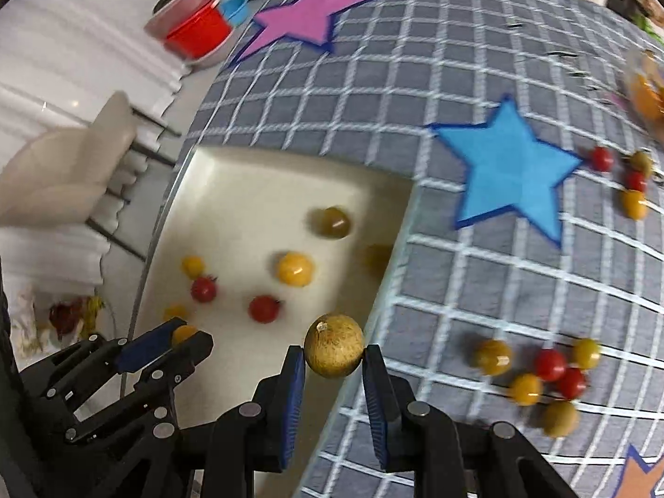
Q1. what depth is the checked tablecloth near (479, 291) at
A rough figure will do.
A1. 17 centimetres

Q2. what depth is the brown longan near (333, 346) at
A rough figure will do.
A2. 11 centimetres

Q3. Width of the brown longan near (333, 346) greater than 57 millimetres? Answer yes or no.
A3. no

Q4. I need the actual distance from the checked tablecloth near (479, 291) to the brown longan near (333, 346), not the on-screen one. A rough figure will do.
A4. 12 centimetres

